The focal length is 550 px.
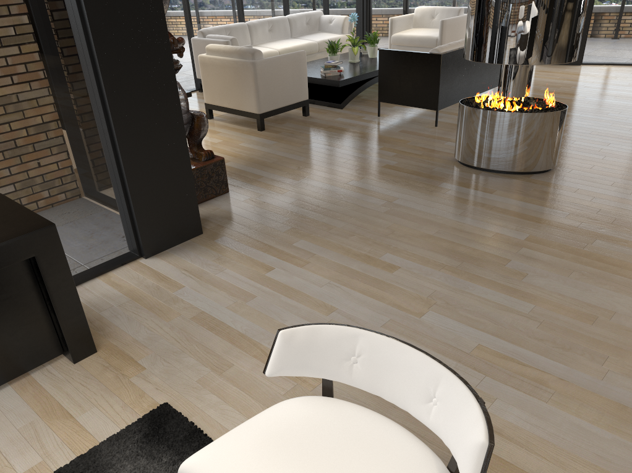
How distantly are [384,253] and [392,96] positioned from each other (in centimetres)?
331

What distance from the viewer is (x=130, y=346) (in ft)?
9.33

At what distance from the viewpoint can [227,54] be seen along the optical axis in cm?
635

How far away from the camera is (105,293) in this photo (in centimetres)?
334

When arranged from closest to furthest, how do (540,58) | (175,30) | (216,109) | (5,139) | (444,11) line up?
(5,139), (540,58), (216,109), (175,30), (444,11)

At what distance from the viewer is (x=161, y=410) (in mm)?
2384

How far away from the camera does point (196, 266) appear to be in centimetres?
359

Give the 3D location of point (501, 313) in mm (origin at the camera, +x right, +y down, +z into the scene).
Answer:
(1014, 423, 2952)

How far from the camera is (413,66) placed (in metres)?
6.12

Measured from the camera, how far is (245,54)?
6145 mm

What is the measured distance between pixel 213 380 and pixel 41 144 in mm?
1687

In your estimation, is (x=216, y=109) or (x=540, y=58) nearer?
(x=540, y=58)

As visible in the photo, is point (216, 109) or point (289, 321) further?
point (216, 109)

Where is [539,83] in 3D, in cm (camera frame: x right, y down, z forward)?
(311, -213, 784)

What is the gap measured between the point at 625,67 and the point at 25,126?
8.50 m

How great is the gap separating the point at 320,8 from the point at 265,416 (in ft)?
30.8

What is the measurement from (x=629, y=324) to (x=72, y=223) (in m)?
3.22

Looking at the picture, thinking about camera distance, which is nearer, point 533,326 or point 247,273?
point 533,326

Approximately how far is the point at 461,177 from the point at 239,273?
231cm

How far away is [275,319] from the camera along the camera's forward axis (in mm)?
3005

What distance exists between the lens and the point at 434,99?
19.9ft

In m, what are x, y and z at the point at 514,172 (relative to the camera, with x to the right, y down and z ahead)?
(1.72, -0.55, 4.79)

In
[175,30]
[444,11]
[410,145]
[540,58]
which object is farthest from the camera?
[444,11]
